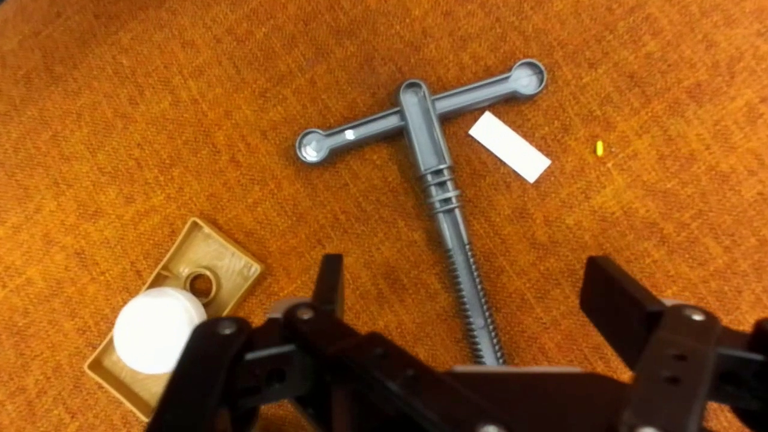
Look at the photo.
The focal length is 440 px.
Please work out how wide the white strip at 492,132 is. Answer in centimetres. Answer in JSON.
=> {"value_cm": 1.3}
